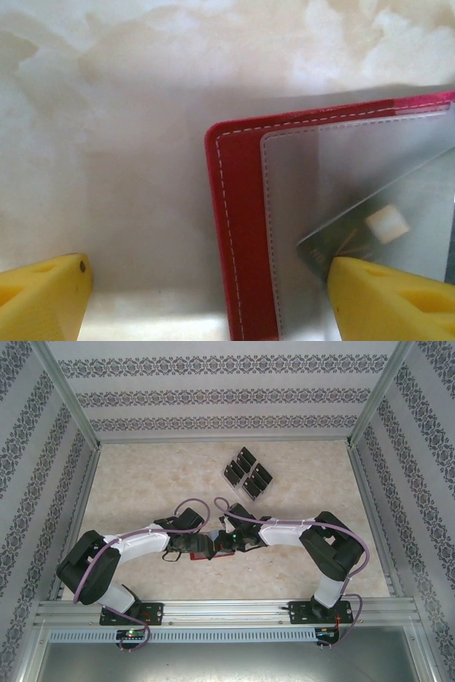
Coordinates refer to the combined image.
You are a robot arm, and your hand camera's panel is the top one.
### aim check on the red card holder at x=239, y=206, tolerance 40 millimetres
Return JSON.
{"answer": true}

